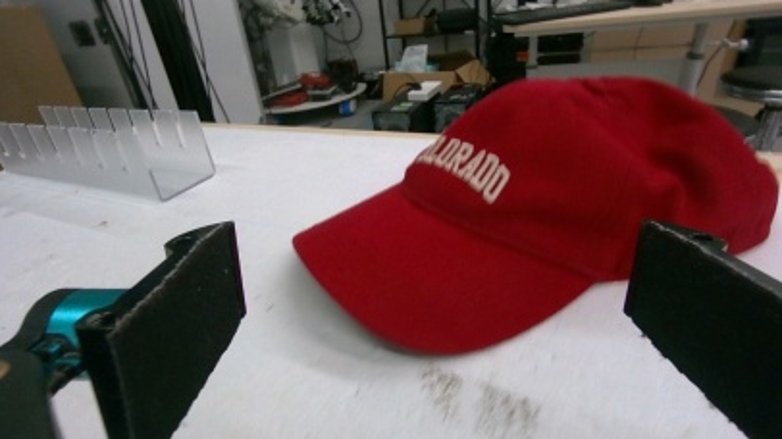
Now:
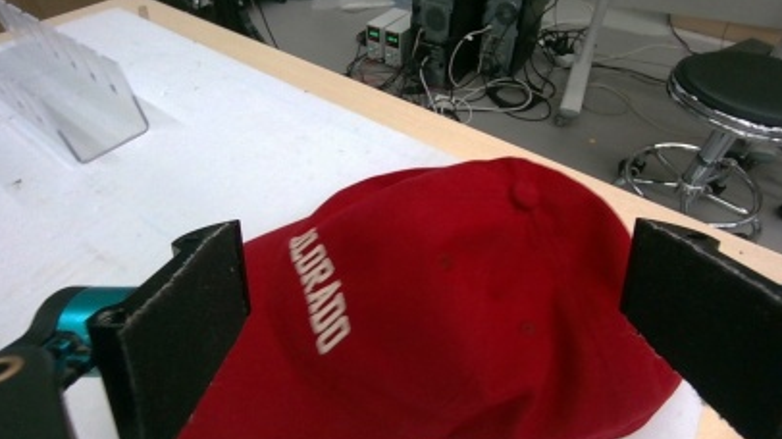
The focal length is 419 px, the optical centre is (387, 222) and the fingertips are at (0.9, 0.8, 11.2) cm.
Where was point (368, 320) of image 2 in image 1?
[524, 162]
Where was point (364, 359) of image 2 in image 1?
[531, 191]
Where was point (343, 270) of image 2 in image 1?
[484, 142]
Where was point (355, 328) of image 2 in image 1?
[515, 171]
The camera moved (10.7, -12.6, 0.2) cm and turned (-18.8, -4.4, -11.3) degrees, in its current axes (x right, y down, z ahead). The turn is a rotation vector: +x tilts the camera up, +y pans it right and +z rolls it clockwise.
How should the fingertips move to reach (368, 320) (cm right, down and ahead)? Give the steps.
Match in image 1: (524, 162)
Lens distortion: small
With the camera's turn undone = (524, 162) rotated by (18.8, 4.4, 11.3) degrees = (602, 43)
Shift in y = 43 - 320 = -277 px
Pixels from centre = 43 - 222 = -179 px
Depth = (focal length * move down - pixels from centre * move ahead) / shift = (419 * (-12.6) - (-179) * 0.2) / (-277) = (-5279.4 - (-35.8)) / (-277) = -5243.6 / (-277) = 18.9 cm
Right of the camera = (x - centre x) * depth / focal length = (368 - 387) * 18.9 / 419 = -0.9 cm
Down from the camera = (y - centre y) * depth / focal length = (320 - 222) * 18.9 / 419 = 4.4 cm
Offset = (right, down, depth) - fingertips = (-0.9, 4.4, 18.9) - (0.9, 0.8, 11.2) = (-1.8, 3.6, 7.7) cm
Would the fingertips close on that exact spot? no
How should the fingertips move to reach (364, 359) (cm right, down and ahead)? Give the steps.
Match in image 1: (531, 191)
Lens distortion: small
With the camera's turn undone = (531, 191) rotated by (18.8, 4.4, 11.3) degrees = (598, 78)
Shift in y = 78 - 359 = -281 px
Pixels from centre = 78 - 222 = -144 px
Depth = (focal length * move down - pixels from centre * move ahead) / shift = (419 * (-12.6) - (-144) * 0.2) / (-281) = (-5279.4 - (-28.8)) / (-281) = -5250.6 / (-281) = 18.7 cm
Right of the camera = (x - centre x) * depth / focal length = (364 - 387) * 18.7 / 419 = -1.0 cm
Down from the camera = (y - centre y) * depth / focal length = (359 - 222) * 18.7 / 419 = 6.1 cm
Offset = (right, down, depth) - fingertips = (-1.0, 6.1, 18.7) - (0.9, 0.8, 11.2) = (-1.9, 5.3, 7.5) cm
Would the fingertips close on that exact spot? no
